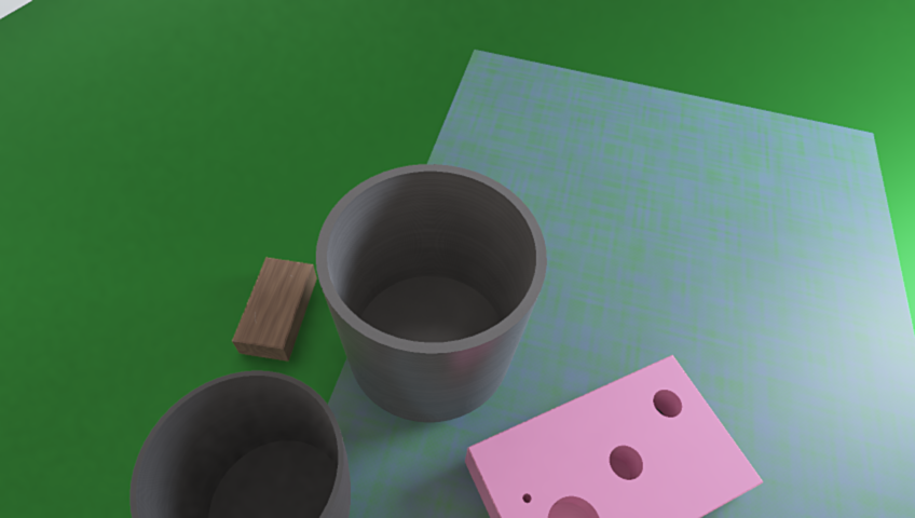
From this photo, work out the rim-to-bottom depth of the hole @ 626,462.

2 centimeters

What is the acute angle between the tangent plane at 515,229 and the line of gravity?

3 degrees

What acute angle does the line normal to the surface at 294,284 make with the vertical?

0 degrees

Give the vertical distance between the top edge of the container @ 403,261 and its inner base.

9 centimeters

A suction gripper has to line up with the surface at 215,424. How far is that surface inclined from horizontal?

87 degrees

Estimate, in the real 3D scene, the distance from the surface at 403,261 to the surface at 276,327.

8 centimeters

